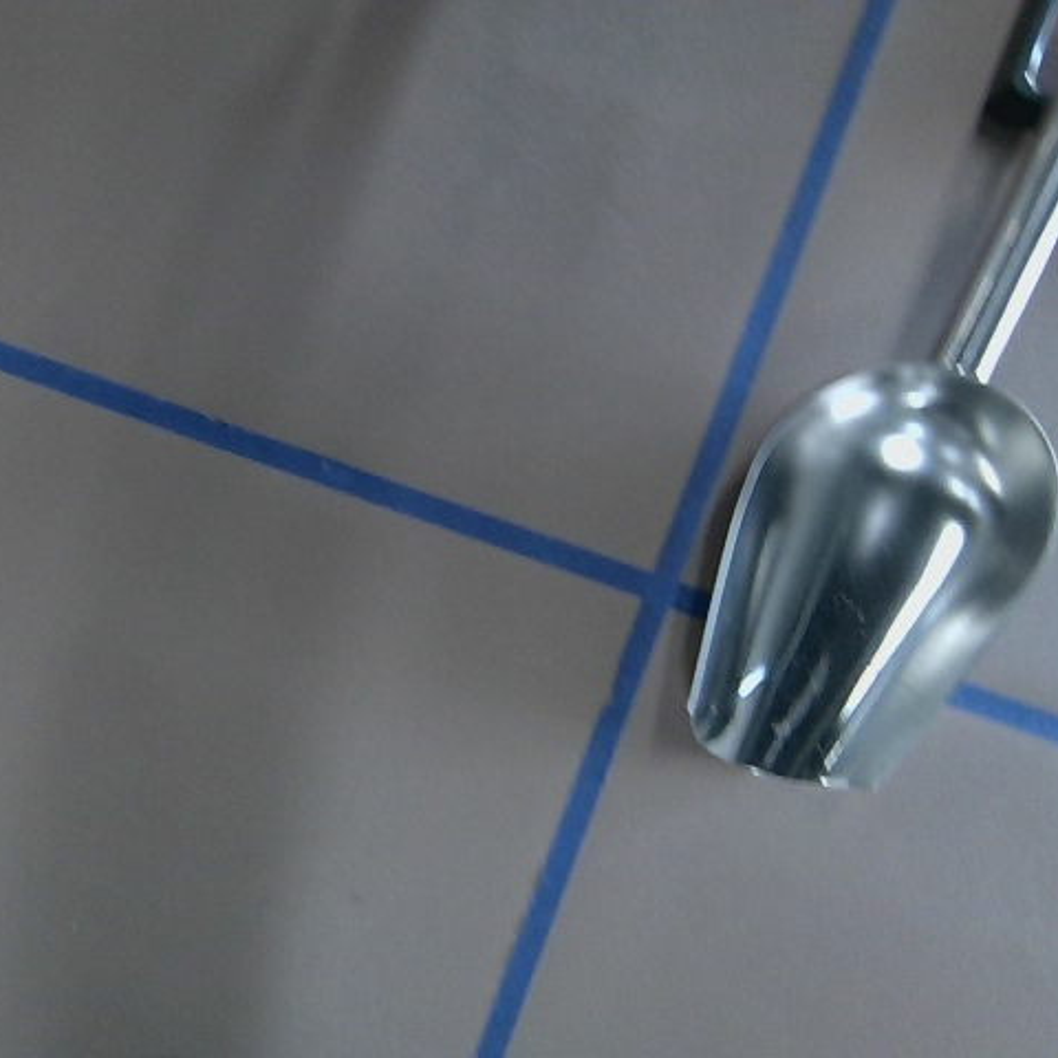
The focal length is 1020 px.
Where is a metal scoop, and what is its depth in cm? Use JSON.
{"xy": [871, 574], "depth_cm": 33.4}
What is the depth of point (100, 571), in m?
0.356
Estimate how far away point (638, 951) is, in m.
0.359
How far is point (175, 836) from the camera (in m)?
0.356
